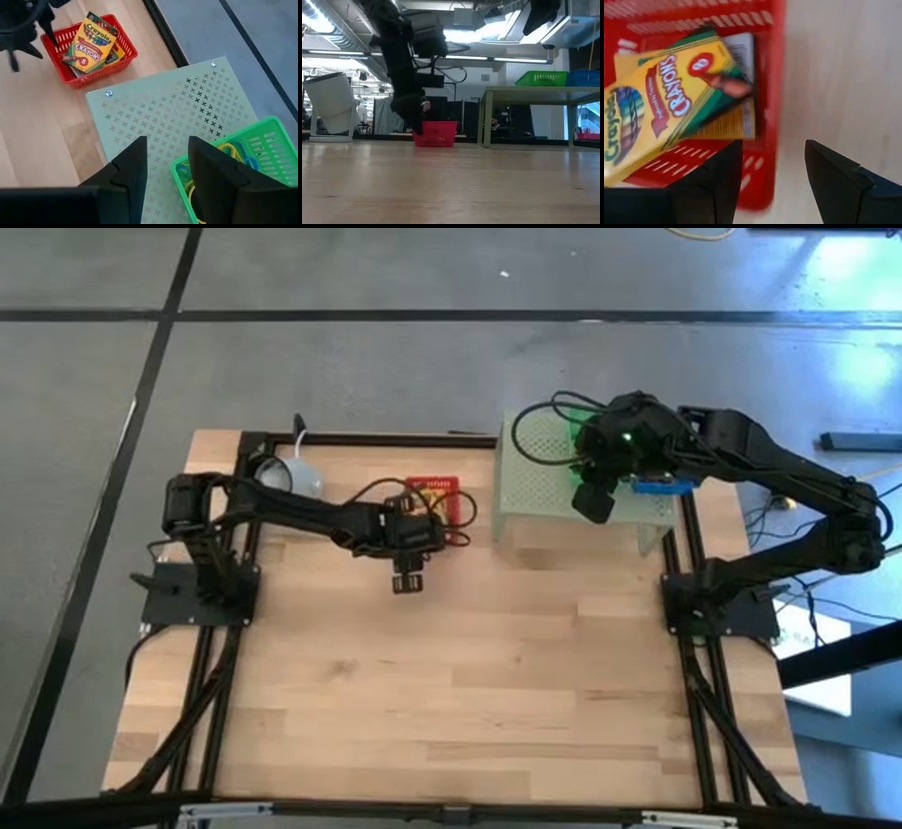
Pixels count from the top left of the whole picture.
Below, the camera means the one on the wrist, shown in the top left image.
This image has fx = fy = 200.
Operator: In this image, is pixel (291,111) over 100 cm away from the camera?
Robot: yes
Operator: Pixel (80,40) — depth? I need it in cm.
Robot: 38.7 cm
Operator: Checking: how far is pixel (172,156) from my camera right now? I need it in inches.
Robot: 9.9 in
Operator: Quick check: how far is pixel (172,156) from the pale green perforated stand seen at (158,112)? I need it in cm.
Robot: 5.9 cm
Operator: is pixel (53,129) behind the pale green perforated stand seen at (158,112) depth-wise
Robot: yes
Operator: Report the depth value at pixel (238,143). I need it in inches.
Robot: 10.9 in
